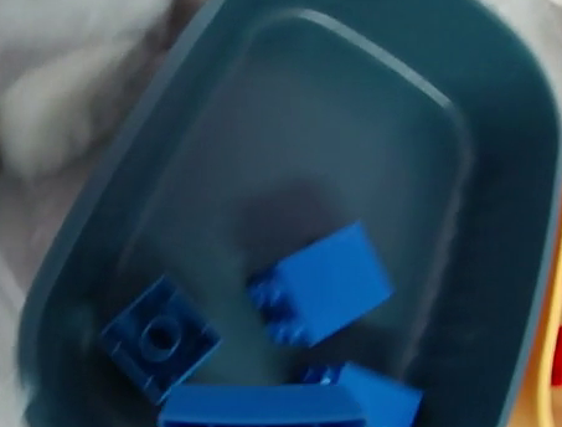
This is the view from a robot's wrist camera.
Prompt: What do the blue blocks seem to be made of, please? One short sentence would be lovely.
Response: They seem to be made of plastic.

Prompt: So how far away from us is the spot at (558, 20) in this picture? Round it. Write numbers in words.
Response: Fourteen inches

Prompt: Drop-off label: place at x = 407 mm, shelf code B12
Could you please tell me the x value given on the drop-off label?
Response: 407 mm

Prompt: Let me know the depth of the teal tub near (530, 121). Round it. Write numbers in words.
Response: Nine inches

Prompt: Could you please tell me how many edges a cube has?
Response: A cube has 12 edges.

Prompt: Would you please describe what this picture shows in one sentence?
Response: The picture shows a dark teal tub with rounded corners holding some blue toy building blocks, with a pale, blurry area to its left and part of something orange and yellow at the right edge.

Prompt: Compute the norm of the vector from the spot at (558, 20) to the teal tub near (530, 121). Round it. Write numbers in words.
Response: Eight inches

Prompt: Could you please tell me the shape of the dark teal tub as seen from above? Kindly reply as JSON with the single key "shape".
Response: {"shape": "rounded rectangle"}

